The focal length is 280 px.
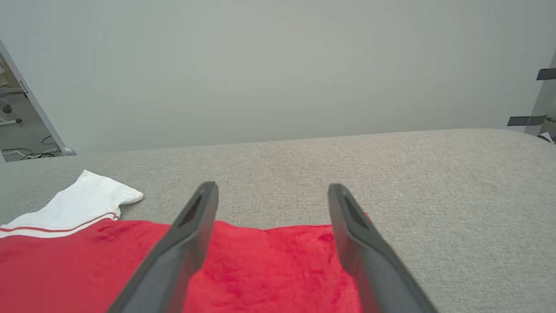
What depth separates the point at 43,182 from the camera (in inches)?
16.09

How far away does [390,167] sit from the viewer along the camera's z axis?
34.7 centimetres

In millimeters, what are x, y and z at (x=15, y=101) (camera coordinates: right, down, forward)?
(-2536, -532, 2487)

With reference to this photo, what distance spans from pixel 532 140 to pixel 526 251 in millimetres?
241

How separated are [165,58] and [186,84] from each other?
6.9 centimetres

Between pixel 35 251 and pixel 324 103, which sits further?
pixel 324 103

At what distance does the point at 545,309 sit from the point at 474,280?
45 mm

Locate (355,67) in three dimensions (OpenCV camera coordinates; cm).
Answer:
(15.1, -17.4, 55.5)

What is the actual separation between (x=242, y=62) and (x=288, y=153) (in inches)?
10.97

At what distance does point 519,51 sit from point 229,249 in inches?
23.42

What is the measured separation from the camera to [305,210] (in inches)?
11.52

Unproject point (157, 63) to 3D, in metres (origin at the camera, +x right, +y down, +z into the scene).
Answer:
(-0.271, -0.208, 0.614)

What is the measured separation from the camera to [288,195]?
31.5 centimetres

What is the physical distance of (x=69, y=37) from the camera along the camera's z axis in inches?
23.92

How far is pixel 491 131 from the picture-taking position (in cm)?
42.8

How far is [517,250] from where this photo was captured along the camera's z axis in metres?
0.233

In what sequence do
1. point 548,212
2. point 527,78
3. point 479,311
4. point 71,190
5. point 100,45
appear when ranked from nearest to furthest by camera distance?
point 479,311 < point 548,212 < point 71,190 < point 527,78 < point 100,45

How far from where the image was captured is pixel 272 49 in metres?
0.560

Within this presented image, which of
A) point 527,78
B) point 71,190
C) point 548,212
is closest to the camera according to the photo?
point 548,212

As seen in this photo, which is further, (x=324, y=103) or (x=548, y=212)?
(x=324, y=103)

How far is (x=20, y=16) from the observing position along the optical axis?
0.595 m

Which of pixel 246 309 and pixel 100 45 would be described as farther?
pixel 100 45

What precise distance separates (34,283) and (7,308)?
2.7 centimetres
